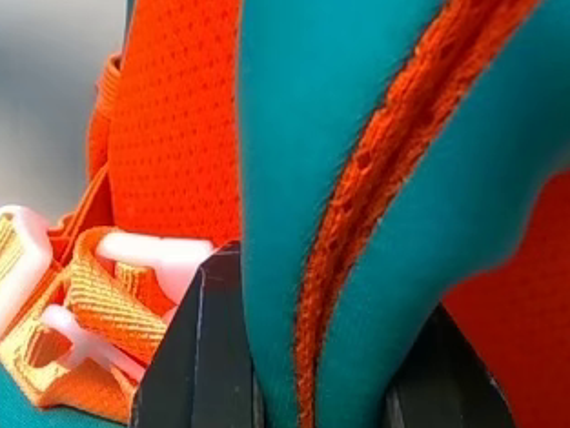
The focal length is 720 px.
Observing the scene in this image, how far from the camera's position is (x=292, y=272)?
0.076 metres

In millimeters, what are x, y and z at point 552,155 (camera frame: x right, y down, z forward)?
(24, -5, 67)

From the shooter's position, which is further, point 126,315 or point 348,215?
point 126,315

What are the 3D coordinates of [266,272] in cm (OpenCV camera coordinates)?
(-0.2, 0.6, 7.9)

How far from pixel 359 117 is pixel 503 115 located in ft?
0.041

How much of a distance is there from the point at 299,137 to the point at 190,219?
7.7 cm

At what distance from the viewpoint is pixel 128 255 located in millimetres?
140

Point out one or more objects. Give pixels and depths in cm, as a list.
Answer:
- teal strap [396, 57]: 6.3 cm

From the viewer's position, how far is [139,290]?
0.141 meters

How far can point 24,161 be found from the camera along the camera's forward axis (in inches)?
12.05

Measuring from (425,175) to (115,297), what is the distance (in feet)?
0.286

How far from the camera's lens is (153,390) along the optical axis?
84mm

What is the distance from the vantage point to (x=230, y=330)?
9.2 cm

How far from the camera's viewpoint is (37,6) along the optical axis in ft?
1.330

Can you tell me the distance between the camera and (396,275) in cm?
7.4

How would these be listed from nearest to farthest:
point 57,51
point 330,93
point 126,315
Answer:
point 330,93, point 126,315, point 57,51

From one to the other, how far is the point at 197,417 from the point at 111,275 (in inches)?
2.74

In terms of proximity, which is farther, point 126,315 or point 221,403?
point 126,315
